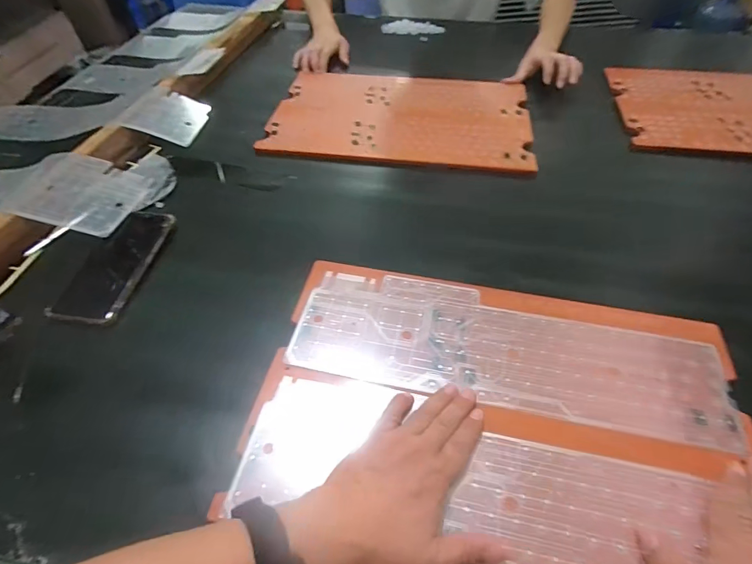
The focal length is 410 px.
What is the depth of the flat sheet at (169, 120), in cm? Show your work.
Edges: (132, 105), (202, 128)
Actual size across the line of sight ≈ 12.7 cm
Size in the image = √((202 − 132)² + (128 − 105)²) = 74 px
Depth = focal length × actual size ÷ size in the image = 410 × 12.7 ÷ 74 = 70.4 cm
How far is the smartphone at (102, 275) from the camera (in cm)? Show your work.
Edges: (161, 213), (74, 321)
Actual size across the line of sight ≈ 16.7 cm
Size in the image = √((161 − 74)² + (321 − 213)²) = 139 px
Depth = focal length × actual size ÷ size in the image = 410 × 16.7 ÷ 139 = 49.3 cm
